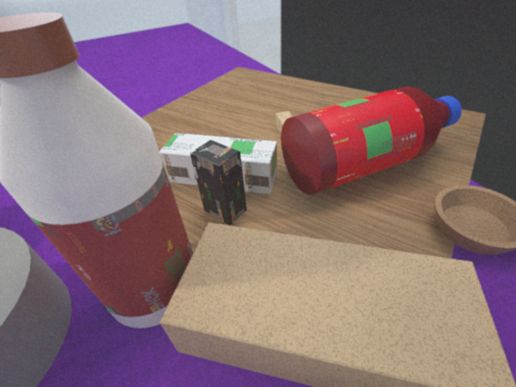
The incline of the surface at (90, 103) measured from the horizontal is 60 deg.
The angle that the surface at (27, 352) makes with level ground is 90 deg.
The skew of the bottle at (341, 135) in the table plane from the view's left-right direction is 24 deg.
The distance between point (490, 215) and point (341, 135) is 135 millimeters.
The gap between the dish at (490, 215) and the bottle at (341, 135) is 41 millimeters.
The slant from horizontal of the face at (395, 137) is 65 deg.
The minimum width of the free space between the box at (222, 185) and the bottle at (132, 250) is 39 millimeters.
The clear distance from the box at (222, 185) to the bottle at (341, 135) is 54 millimeters.
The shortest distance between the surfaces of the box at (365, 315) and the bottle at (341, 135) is 63 millimeters.
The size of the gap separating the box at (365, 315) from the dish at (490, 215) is 41 millimeters.
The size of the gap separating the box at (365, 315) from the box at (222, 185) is 32 millimeters.
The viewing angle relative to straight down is 48 deg.
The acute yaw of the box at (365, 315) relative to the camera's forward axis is 74 deg.
